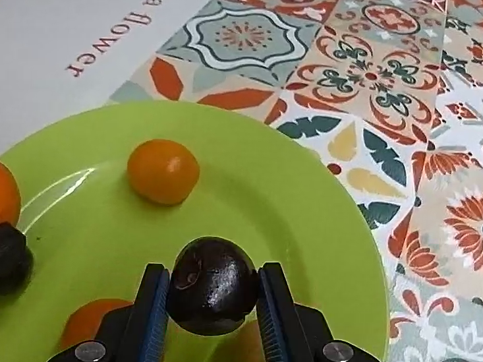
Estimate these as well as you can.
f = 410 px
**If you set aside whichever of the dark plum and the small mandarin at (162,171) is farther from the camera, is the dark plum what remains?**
yes

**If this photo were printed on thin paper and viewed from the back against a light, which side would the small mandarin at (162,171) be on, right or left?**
right

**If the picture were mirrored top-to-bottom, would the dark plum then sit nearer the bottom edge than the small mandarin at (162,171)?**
no

